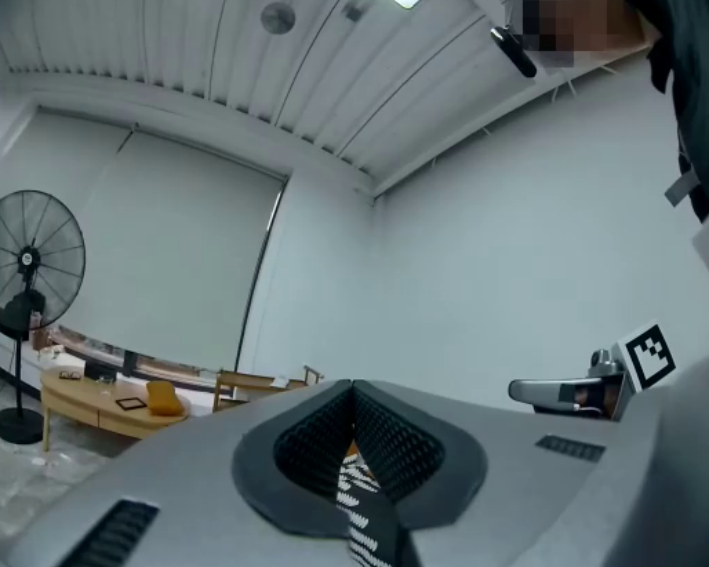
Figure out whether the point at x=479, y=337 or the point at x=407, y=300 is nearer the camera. the point at x=479, y=337
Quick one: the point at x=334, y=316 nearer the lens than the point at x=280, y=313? no
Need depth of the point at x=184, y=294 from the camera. roughly 4.5 ft
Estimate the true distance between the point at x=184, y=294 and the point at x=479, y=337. roughly 6.9 ft
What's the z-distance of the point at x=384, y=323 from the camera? roughly 6.0 ft
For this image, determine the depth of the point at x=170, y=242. roughly 4.4 ft
